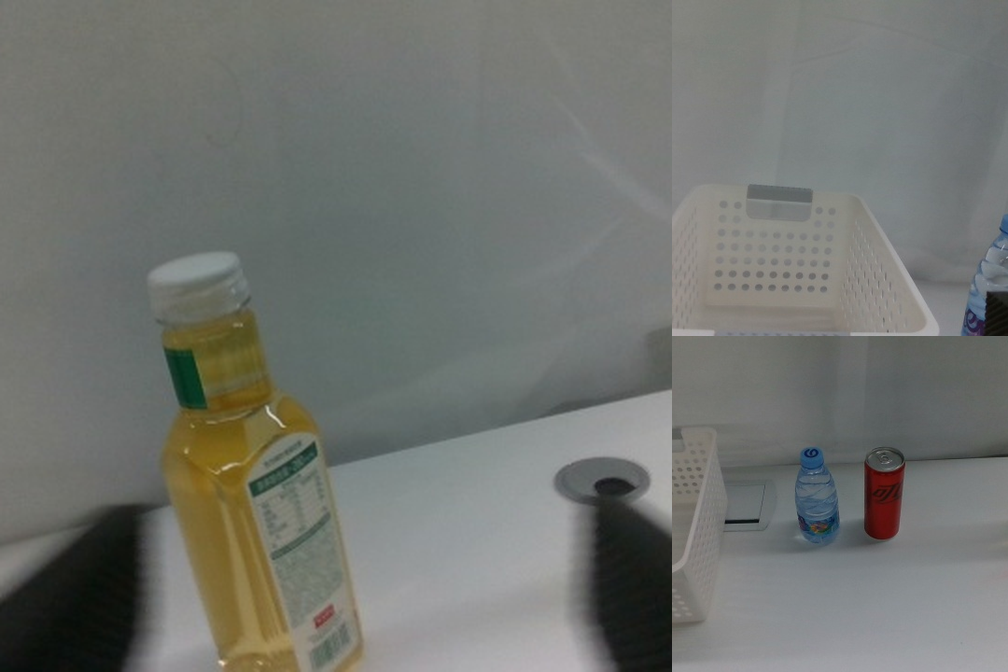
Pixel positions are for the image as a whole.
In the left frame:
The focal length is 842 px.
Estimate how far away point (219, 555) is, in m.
0.358
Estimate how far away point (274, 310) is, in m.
0.581
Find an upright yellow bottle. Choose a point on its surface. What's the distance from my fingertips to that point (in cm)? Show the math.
Where the fingertips would meet: at (380, 568), depth: about 11.9 cm
Upright yellow bottle: at (253, 511), depth: about 34.6 cm
Forward = object depth - fingertip depth = 34.6 - 11.9 = 22.7 cm
Right of the fingertips: about -3.8 cm
Down from the fingertips: about 3.8 cm
Distance = sqrt(forward^2 + right^2 + down^2) = sqrt(22.7^2 + (-3.8)^2 + 3.8^2) = 23.3 cm
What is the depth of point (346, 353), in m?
0.602
